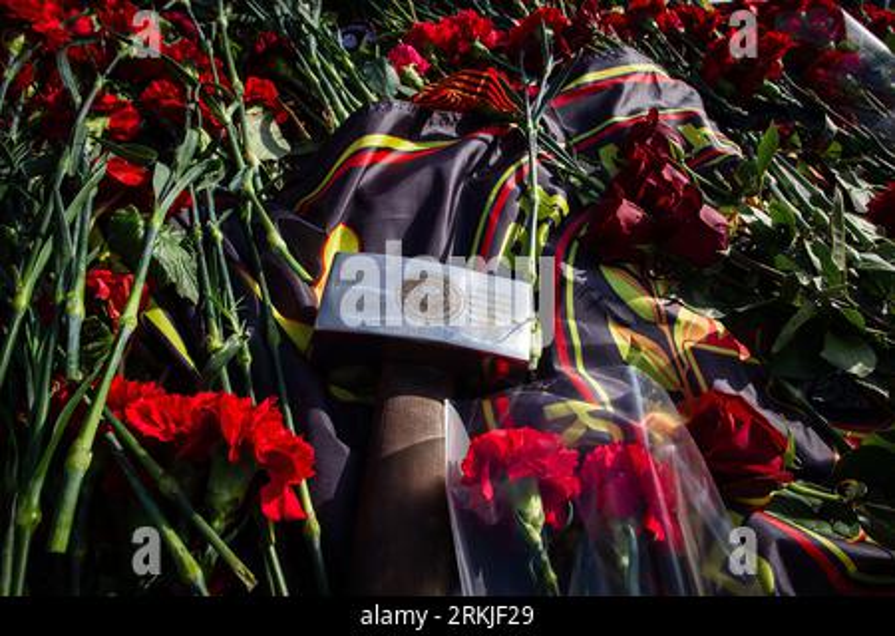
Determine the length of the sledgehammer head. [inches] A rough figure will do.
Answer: 6 inches
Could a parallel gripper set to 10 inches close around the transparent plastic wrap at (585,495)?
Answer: yes
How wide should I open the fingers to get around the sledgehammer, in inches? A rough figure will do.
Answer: 6 inches
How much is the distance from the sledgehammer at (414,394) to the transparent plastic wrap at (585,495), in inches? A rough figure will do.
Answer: 7 inches
